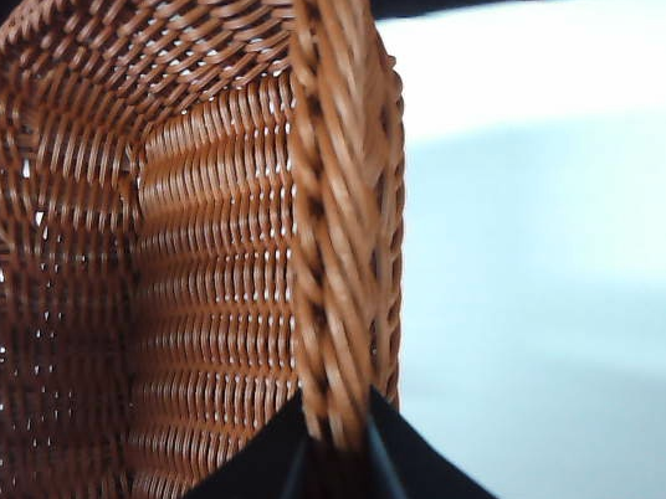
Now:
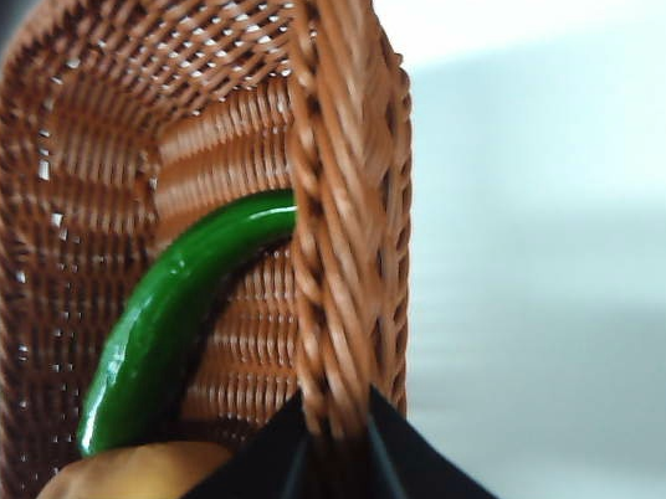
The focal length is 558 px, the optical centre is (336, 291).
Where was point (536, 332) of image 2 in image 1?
[547, 368]
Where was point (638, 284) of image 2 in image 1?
[641, 341]
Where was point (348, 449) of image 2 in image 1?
moved
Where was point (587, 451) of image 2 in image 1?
[574, 475]
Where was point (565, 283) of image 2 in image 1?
[580, 331]
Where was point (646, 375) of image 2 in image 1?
[636, 419]
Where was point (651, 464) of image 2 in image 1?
[627, 494]
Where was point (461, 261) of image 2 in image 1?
[492, 297]
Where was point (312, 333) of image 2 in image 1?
moved
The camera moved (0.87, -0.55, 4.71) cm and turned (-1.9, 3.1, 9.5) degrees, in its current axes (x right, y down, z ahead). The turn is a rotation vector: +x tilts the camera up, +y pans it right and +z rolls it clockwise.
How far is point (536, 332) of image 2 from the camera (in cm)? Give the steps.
Match in image 1: (547, 368)
Lens distortion: small
Without the rotation = (547, 368) rotated by (1.9, -3.1, -9.5) degrees = (521, 315)
Disparity in y = 315 - 332 = -17 px
Pixels from centre = 315 - 291 = 24 px
Depth = (focal length * move down - pixels from centre * move ahead) / disparity = (558 * (-0.55) - 24 * 4.71) / (-17) = (-306.9 - 113.04) / (-17) = -419.94 / (-17) = 24.7 cm
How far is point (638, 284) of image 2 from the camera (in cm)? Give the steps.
Match in image 1: (641, 341)
Lens distortion: small
Without the rotation = (641, 341) rotated by (1.9, -3.1, -9.5) degrees = (605, 274)
Disparity in x = 605 - 638 = -33 px
Pixels from centre = 605 - 336 = 269 px
Depth = (focal length * move right - pixels from centre * move ahead) / disparity = (558 * 0.87 - 269 * 4.71) / (-33) = (485.46 - 1266.99) / (-33) = -781.53 / (-33) = 23.7 cm
